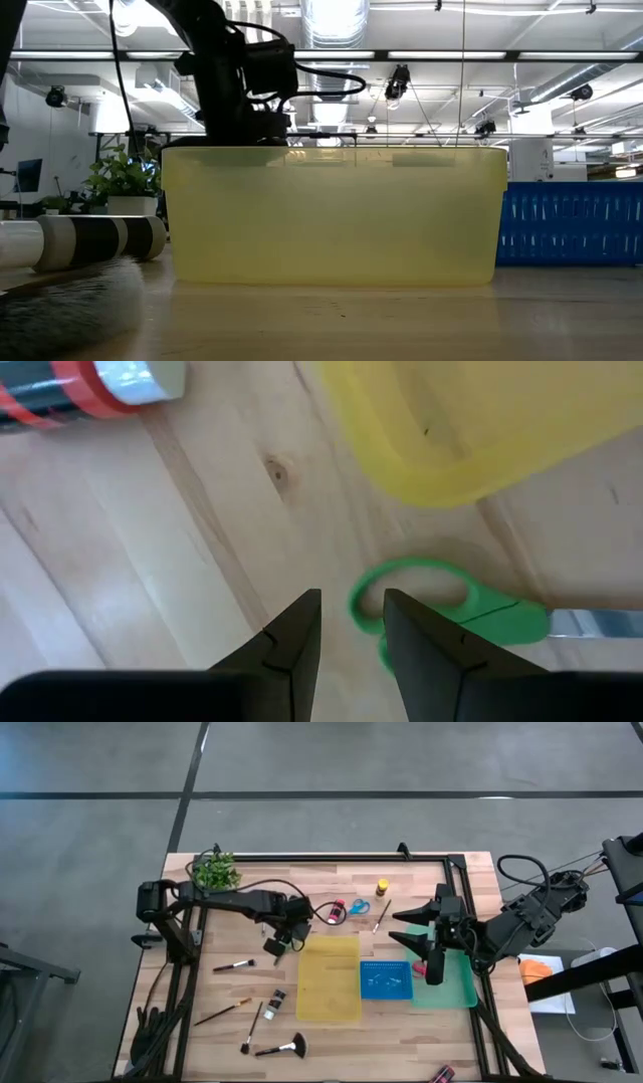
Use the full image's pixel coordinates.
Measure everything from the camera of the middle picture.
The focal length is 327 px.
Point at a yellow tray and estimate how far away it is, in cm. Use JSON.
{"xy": [472, 421], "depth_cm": 12.5}
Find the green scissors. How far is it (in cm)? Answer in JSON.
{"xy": [502, 619], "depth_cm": 13.1}
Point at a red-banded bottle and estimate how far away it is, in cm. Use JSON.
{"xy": [91, 386], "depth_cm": 12.2}
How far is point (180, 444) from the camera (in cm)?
15.0
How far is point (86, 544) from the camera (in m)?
0.171
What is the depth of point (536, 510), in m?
0.126
